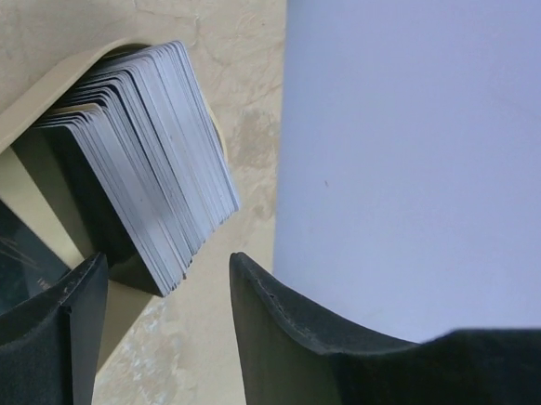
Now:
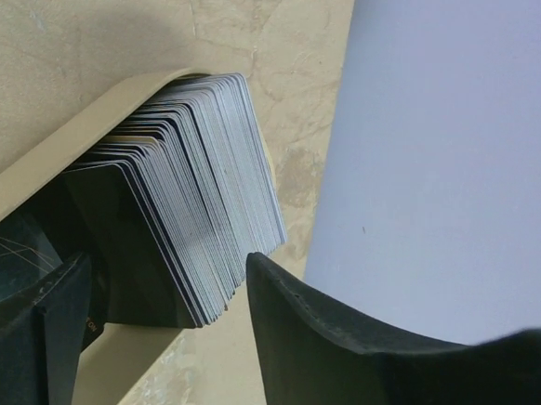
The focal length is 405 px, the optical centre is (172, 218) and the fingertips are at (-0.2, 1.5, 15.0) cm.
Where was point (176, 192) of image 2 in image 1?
[122, 157]
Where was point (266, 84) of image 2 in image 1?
[212, 51]
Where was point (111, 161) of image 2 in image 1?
[57, 127]
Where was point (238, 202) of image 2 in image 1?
[186, 165]
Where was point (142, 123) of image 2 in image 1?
[86, 92]
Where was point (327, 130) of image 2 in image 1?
[279, 90]
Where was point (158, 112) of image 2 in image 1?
[101, 81]
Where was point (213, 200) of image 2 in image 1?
[160, 164]
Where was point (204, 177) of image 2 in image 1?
[149, 141]
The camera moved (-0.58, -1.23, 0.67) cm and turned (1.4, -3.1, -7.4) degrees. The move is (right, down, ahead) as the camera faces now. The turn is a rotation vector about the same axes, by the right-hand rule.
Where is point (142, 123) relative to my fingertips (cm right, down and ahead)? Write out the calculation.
In image 1: (86, 92)
Lens distortion: small
With the camera's turn undone = (86, 92) rotated by (-1.4, 3.1, 7.4) degrees = (125, 95)
Disparity in y = 95 - 123 = -28 px
Pixels from centre = 95 - 218 = -123 px
Depth = (focal length * move down - pixels from centre * move ahead) / disparity = (405 * (-1.23) - (-123) * 0.67) / (-28) = (-498.15 - (-82.41)) / (-28) = -415.74 / (-28) = 14.8 cm
Right of the camera = (x - centre x) * depth / focal length = (142 - 172) * 14.8 / 405 = -1.1 cm
Down from the camera = (y - centre y) * depth / focal length = (123 - 218) * 14.8 / 405 = -3.5 cm
Offset = (right, down, depth) - fingertips = (-1.1, -3.5, 14.8) - (-0.2, 1.5, 15.0) = (-0.9, -5.0, -0.2) cm
Is that point where the fingertips would close? no
